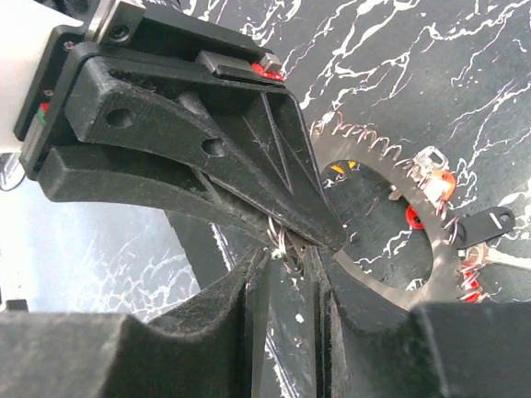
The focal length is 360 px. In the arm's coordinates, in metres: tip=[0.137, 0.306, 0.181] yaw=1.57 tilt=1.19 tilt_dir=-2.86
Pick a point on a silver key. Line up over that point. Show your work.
Silver key: at (481, 255)
Spot straight below the gripper: (294, 250)
Gap right in the picture ≈ 0.059 m
Gap up in the picture ≈ 0.005 m
Picture right, in the arm's axes = (cos(yaw), sin(yaw)) = (cos(1.57), sin(1.57)) = (0.001, 1.000)
Picture up, in the arm's axes = (-sin(yaw), cos(yaw)) = (-1.000, 0.001)
Move = gap right × picture right + gap up × picture up = 0.059 × (0.001, 1.000) + 0.005 × (-1.000, 0.001) = (-0.005, 0.059) m
Goal = tip + move = (0.137, 0.306) + (-0.005, 0.059) = (0.132, 0.365) m
Distance to move = √((-0.005)² + 0.059²) = 0.059 m
Lined up to begin with (within 0.02 m)? 0.059 ≥ 0.02, so no
